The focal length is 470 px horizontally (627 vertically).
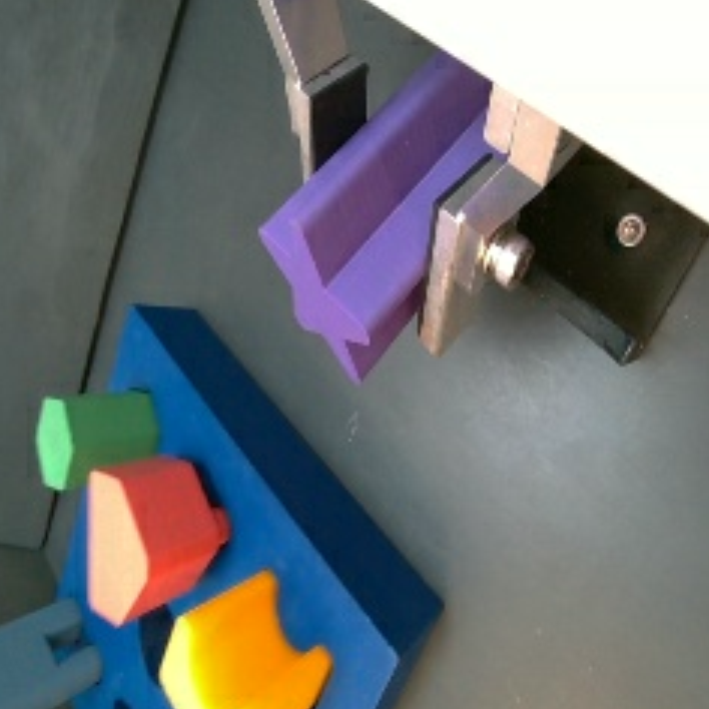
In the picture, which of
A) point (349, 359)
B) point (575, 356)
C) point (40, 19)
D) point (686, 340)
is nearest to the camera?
point (349, 359)

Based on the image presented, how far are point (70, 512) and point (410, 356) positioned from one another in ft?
1.23

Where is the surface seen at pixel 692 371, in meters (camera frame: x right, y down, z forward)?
(0.130, 0.005, 0.179)

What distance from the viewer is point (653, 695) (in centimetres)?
18.6

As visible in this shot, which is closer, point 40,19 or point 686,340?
point 686,340

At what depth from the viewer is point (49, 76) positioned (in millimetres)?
339

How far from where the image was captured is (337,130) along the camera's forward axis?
0.14 meters

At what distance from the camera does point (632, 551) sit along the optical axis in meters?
0.19

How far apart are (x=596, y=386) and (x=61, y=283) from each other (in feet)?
1.31

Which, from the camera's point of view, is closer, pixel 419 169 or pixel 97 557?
pixel 419 169

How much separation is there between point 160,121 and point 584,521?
351 millimetres

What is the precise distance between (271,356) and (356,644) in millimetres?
144

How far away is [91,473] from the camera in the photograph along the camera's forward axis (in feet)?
0.76

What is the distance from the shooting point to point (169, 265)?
357 millimetres

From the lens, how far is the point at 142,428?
277 millimetres

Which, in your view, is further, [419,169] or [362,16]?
[362,16]

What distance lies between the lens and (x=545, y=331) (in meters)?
0.21

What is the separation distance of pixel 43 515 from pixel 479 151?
1.628 ft

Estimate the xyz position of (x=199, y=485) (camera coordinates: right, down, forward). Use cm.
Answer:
(-8.2, 5.2, 24.7)

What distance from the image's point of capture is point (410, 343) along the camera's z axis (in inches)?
9.68

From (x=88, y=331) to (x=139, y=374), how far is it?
0.15 m

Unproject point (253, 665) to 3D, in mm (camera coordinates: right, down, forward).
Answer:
(-45, 105, 208)

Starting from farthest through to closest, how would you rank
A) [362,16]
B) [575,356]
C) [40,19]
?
1. [40,19]
2. [362,16]
3. [575,356]
